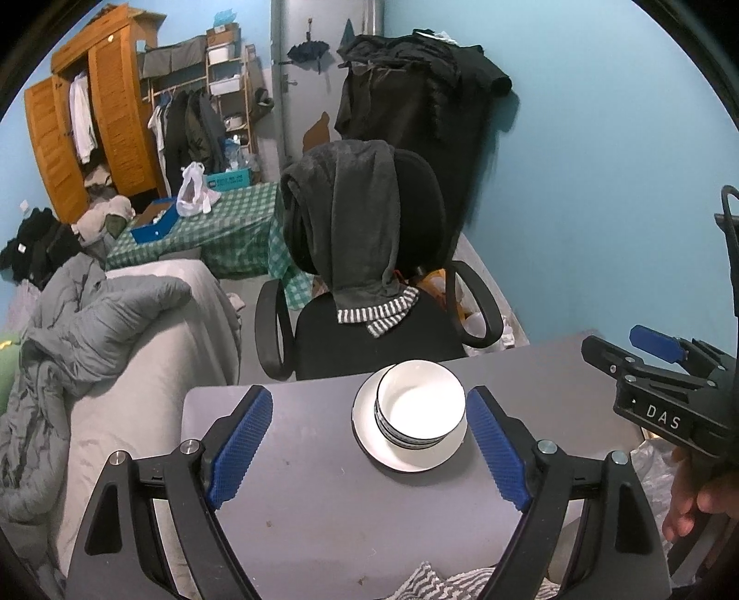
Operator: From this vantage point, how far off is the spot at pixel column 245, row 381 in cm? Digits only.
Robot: 115.5
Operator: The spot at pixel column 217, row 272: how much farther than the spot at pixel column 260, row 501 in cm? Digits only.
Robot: 112.7
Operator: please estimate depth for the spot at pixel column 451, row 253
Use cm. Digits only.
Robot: 133.8
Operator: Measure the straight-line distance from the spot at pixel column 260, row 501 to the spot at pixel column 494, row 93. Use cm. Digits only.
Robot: 118.5
